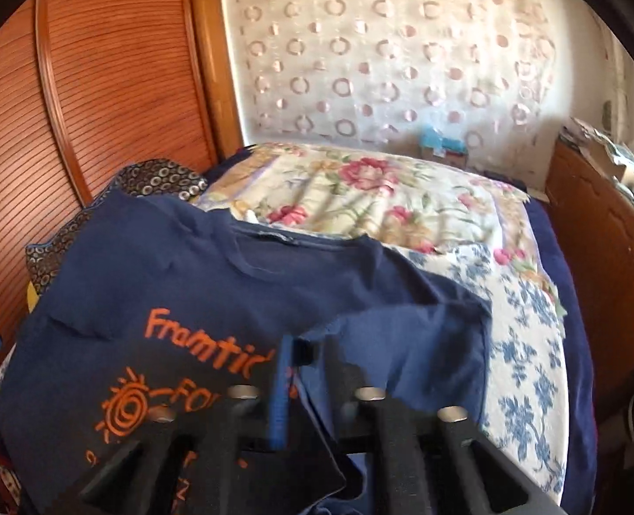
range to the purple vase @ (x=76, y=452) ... not in frame
pixel (x=345, y=50) / the bed @ (x=525, y=367) distance ... 1.91 m
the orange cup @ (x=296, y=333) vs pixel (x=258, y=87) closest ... not found
